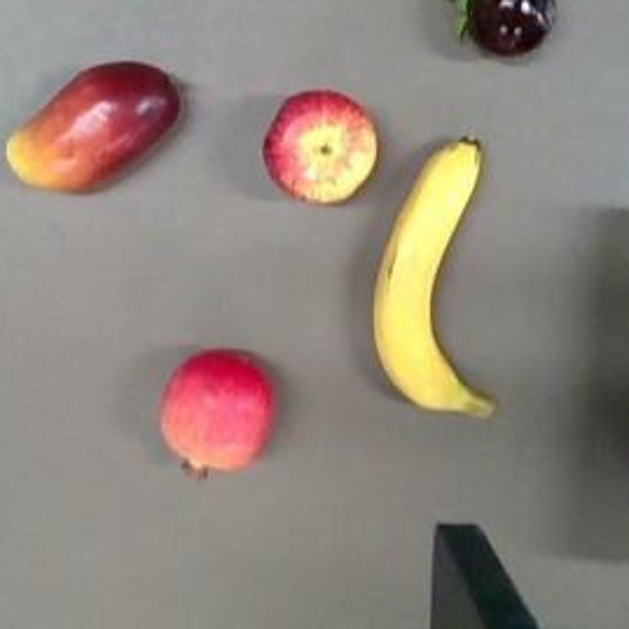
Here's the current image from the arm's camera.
how wide would u say the apple at pixel (321, 136) is
A: 5 in
B: 3 in
C: 11 in

B

I want to know how far the banana is from the camera.
A: 24 in
B: 13 in

A

Looking at this photo, what's the depth of the apple at pixel (321, 136)?
A: 22 in
B: 48 in

A

